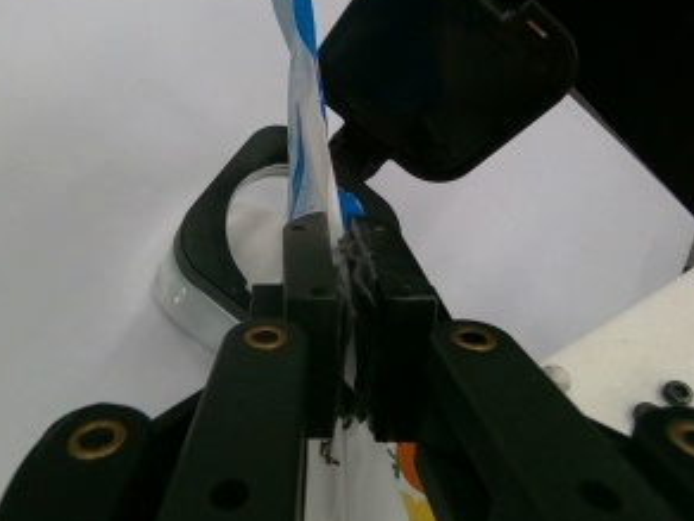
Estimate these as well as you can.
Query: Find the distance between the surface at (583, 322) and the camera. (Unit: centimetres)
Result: 36.4 cm.
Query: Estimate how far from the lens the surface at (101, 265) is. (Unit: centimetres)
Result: 23.0 cm.
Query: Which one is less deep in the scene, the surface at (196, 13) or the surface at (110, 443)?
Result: The surface at (110, 443).
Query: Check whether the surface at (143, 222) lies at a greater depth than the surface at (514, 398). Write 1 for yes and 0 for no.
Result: 1
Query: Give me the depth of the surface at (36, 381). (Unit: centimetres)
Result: 20.5 cm.
